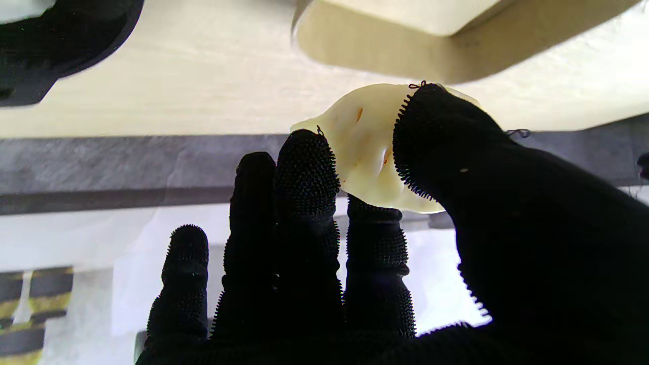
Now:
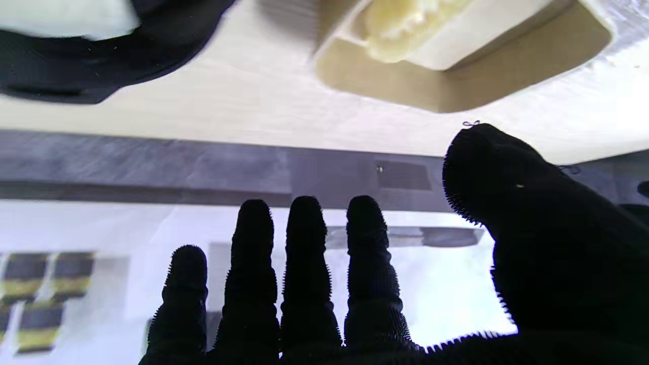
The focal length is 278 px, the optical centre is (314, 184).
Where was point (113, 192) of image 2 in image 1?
[88, 199]
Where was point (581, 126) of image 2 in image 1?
[599, 90]
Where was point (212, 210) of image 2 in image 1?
[198, 209]
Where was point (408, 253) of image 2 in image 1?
[415, 238]
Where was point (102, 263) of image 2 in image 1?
[81, 277]
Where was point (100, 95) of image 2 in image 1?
[35, 93]
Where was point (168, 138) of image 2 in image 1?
[143, 134]
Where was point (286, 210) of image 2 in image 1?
hidden
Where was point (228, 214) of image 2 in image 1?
[216, 212]
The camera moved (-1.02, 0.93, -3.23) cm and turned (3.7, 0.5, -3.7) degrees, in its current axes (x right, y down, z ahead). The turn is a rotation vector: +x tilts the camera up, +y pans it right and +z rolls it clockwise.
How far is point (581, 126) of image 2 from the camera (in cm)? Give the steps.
Match in image 1: (599, 90)
Lens distortion: too large to triangulate
Depth by eye: about 44.7 cm
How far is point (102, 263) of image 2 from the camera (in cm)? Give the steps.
Match in image 1: (81, 277)
Lens distortion: small
Corrected for the turn = (81, 277) rotated by (-3.7, -0.5, 3.7) degrees = (65, 282)
Disparity in x = 65 - 102 = -37 px
Pixels from centre = 65 - 314 = -249 px
Depth = (focal length * move right - pixels from centre * move ahead) / disparity = (278 * (-1.02) - (-249) * (-3.23)) / (-37) = (-283.56 - 804.27) / (-37) = -1087.83 / (-37) = 29.4 cm
